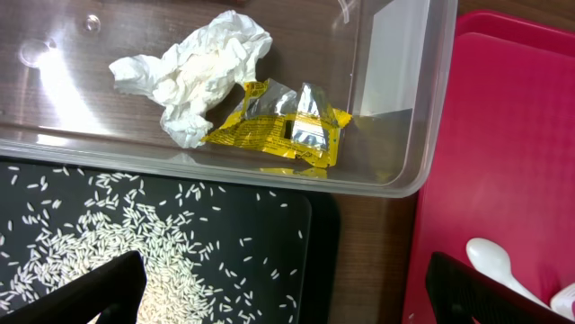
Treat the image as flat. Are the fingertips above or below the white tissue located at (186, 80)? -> Below
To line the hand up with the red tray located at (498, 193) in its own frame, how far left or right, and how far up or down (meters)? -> 0.204 m right, 0.077 m down
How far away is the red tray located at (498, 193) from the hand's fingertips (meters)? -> 0.276 m
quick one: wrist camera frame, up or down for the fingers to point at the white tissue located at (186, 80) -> Up
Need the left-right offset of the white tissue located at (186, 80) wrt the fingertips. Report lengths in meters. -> 0.067 m left
